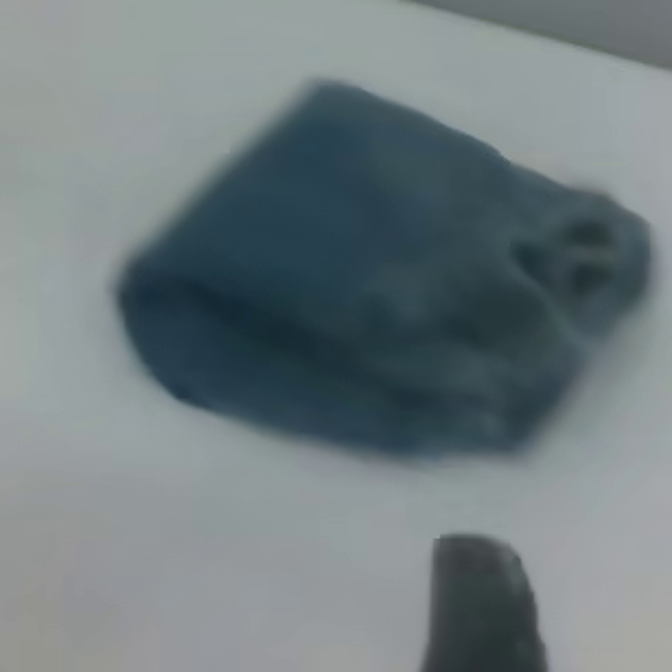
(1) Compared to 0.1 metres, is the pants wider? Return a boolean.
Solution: True
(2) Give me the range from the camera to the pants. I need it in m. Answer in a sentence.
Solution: I'd say 0.685 metres.
